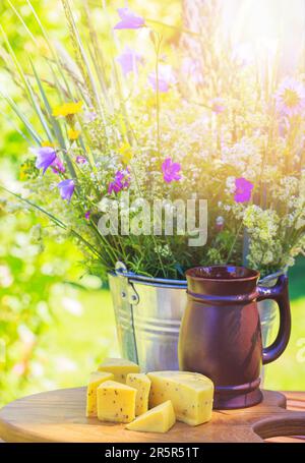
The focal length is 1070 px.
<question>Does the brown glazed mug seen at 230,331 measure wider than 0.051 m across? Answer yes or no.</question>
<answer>yes</answer>
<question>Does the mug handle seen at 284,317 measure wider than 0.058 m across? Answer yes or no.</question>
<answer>no</answer>
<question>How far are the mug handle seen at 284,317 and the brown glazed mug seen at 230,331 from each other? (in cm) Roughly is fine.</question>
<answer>11 cm</answer>
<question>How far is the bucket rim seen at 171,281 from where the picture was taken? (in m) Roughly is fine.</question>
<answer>1.28 m</answer>
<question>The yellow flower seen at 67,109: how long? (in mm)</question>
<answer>35 mm</answer>
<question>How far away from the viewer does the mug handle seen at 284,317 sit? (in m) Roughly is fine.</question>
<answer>1.28 m</answer>
